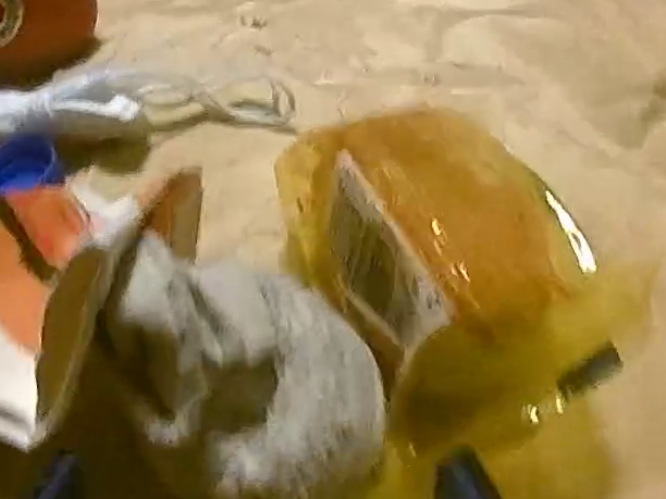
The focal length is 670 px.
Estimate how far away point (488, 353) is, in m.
0.113
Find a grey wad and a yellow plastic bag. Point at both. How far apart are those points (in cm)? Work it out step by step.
Grey wad: at (260, 393), depth ≈ 11.9 cm
Yellow plastic bag: at (433, 239), depth ≈ 12.1 cm
Gap in the image plane ≈ 4.2 cm
Depth gap = 12.1 − 11.9 = 0.2 cm
Distance = √(gap in the image plane² + depth gap²) = √(4.2² + 0.2²) = 4.2 cm
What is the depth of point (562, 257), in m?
0.119
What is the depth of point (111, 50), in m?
0.306
